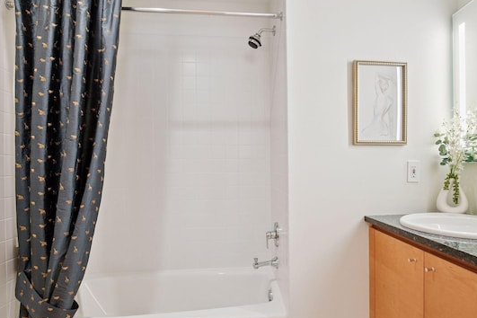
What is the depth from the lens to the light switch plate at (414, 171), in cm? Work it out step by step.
Edge pixels: (413, 160), (413, 182)
True size across the view ≈ 12.5 cm
Apparent size = 182 - 160 = 22 px
Focal length ≈ 300 px
Distance from the camera = focal length · true size / apparent size = 300 · 12.5 / 22 = 170.5 cm
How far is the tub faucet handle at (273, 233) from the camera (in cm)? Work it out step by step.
Edge pixels: (275, 222), (275, 247)
True size across the view ≈ 15.7 cm
Apparent size = 247 - 222 = 25 px
Distance from the camera = focal length · true size / apparent size = 300 · 15.7 / 25 = 188.4 cm
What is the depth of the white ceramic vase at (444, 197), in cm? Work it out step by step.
Edge pixels: (436, 200), (468, 200)
True size across the view ≈ 17.6 cm
Apparent size = 468 - 436 = 32 px
Distance from the camera = focal length · true size / apparent size = 300 · 17.6 / 32 = 165.0 cm
